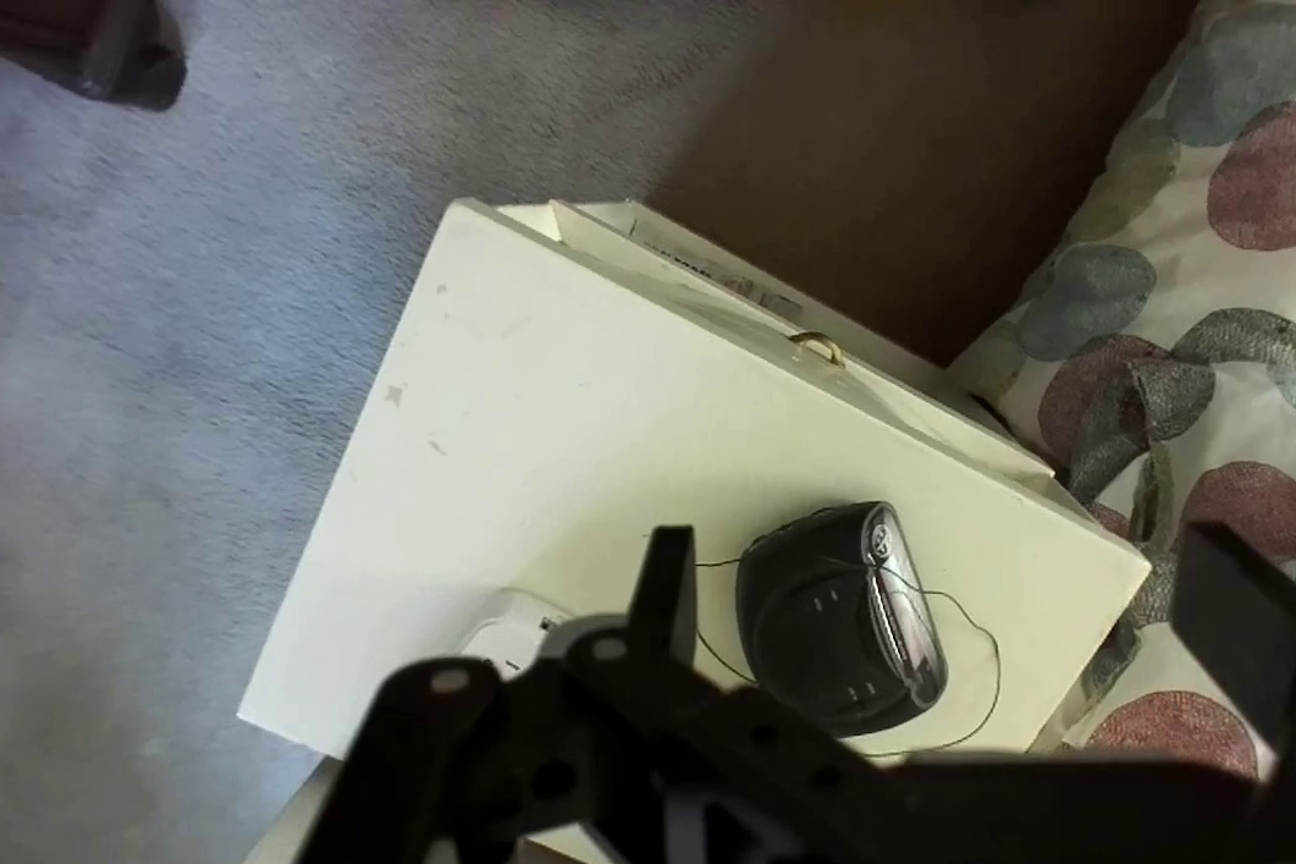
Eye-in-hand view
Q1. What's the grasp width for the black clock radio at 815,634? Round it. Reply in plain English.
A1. Probably around 0.11 meters.

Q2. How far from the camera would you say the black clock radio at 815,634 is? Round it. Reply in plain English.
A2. 0.50 meters, roughly.

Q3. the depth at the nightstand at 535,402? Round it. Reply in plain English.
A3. It's about 0.51 meters away.

